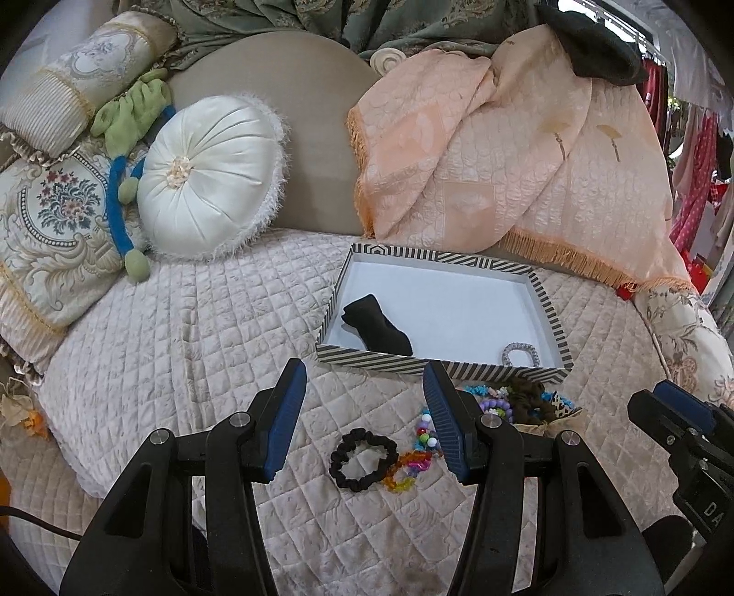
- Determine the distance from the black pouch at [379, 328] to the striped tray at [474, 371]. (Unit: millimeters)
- 122mm or so.
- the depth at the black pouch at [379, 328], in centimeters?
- About 33.0cm from the camera.
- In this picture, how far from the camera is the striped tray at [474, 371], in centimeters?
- Close to 29.7cm.
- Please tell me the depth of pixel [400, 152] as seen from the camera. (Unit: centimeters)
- It's 45.0cm away.
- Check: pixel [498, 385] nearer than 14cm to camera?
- no
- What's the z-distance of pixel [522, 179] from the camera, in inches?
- I'd say 16.3in.
